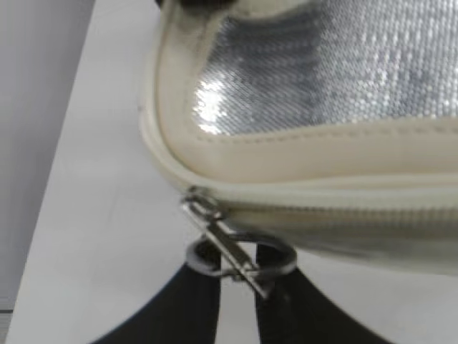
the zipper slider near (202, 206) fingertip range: 1.5 inches
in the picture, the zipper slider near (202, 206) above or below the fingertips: above
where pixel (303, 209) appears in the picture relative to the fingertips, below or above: above
